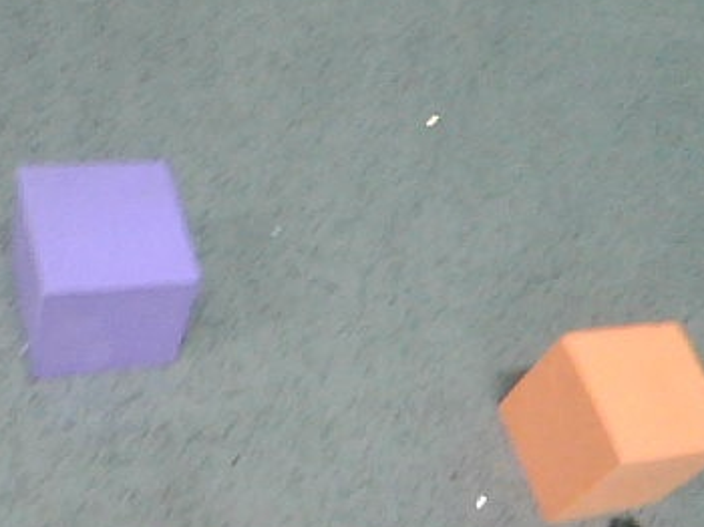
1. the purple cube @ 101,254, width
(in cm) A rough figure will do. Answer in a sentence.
The physical width of the purple cube @ 101,254 comes out to 7 centimeters.
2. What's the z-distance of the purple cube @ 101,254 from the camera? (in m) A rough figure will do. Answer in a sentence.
In this image, the depth of the purple cube @ 101,254 is roughly 0.37 meters.
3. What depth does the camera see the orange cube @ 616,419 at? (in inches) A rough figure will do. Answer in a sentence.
The estimated depth of the orange cube @ 616,419 from the camera is 15 inches.
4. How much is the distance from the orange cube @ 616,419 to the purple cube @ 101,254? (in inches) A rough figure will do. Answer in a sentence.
Going straight from the orange cube @ 616,419 to the purple cube @ 101,254 covers 8 inches.
